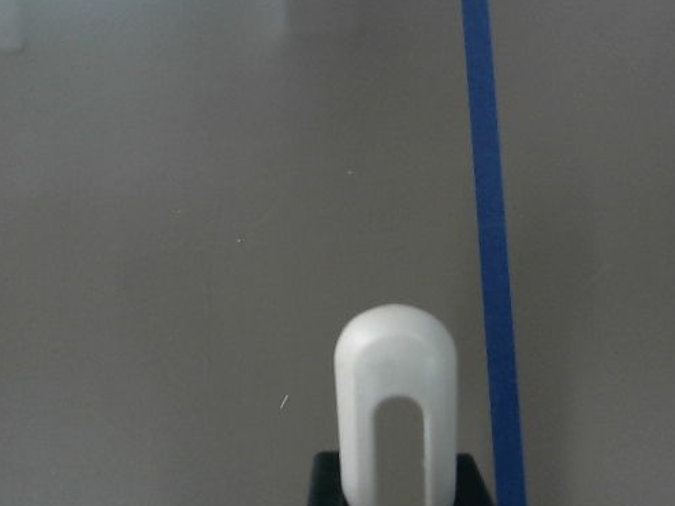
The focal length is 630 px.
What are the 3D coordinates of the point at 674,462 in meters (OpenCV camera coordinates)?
(0.115, 0.072, 0.214)

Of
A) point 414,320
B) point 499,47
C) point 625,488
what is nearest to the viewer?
point 414,320

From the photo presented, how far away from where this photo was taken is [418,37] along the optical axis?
0.790 feet

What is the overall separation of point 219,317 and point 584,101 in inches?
6.12

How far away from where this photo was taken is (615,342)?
0.724 ft

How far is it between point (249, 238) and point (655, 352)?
0.490 ft

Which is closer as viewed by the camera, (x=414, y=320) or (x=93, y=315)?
(x=414, y=320)

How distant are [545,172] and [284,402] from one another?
12.5 cm

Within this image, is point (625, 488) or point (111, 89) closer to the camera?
point (625, 488)

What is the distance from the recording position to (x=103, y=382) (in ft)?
0.750

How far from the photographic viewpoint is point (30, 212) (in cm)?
23.9

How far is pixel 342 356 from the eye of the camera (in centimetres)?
13.8

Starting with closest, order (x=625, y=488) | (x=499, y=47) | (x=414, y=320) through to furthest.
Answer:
(x=414, y=320)
(x=625, y=488)
(x=499, y=47)

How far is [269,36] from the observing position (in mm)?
244

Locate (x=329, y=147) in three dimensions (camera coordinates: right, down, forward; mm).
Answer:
(-3, -39, 236)

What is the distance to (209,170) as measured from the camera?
0.238m

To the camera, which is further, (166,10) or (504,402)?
(166,10)

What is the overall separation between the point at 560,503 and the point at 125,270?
175 mm

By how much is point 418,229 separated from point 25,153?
0.496 ft

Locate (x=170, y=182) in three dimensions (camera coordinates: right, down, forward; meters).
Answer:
(-0.062, -0.026, 0.238)

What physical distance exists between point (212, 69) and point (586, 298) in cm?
16.2

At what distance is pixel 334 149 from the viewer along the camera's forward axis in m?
0.236

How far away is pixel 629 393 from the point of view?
0.218 meters
